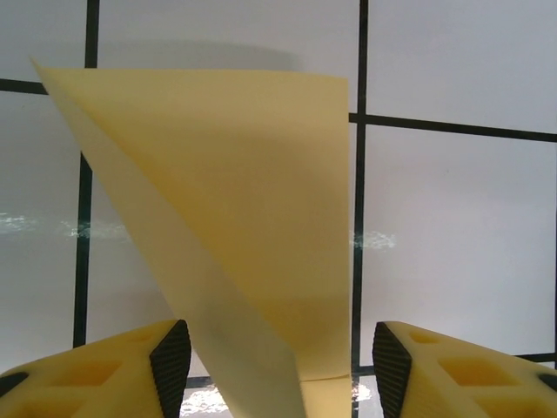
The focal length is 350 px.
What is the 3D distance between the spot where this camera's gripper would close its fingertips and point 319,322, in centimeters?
3.2

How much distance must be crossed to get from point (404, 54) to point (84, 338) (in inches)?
6.35

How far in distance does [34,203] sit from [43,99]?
1.36 inches

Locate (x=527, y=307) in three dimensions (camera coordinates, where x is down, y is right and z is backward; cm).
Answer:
(4.3, 11.2, -15.3)

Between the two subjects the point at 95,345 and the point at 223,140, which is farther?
the point at 223,140

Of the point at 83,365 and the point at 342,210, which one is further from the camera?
the point at 342,210

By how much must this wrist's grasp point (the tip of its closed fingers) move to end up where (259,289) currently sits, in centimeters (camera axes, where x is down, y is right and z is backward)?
(-0.7, -0.7, -2.4)

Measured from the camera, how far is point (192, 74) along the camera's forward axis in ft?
0.35

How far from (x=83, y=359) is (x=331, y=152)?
89 millimetres

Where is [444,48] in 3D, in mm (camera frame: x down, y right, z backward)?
(-69, 71, -145)

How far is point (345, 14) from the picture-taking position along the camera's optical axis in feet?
0.45

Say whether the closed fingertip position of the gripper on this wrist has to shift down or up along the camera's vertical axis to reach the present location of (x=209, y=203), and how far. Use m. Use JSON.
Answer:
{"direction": "up", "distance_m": 0.037}

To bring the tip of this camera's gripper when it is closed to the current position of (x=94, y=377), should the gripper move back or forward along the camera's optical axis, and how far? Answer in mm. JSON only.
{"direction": "back", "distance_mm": 21}

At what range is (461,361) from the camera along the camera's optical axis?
0.07 m

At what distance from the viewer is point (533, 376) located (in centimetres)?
6.2

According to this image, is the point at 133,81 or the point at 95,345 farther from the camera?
the point at 133,81

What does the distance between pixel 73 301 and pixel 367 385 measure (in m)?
0.11

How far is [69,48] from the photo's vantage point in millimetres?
115

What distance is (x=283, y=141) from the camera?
0.368 feet

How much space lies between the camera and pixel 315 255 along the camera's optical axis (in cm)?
11.8

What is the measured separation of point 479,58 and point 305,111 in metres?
0.09

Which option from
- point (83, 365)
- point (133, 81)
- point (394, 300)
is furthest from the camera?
point (394, 300)

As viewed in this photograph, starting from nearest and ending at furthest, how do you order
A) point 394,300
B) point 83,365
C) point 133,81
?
point 83,365
point 133,81
point 394,300

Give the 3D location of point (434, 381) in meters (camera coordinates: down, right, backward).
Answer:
(0.030, 0.028, -0.061)

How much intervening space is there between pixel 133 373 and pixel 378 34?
0.14 metres

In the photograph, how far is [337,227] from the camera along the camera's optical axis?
11.9 cm

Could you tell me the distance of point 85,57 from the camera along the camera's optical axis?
11.6 centimetres
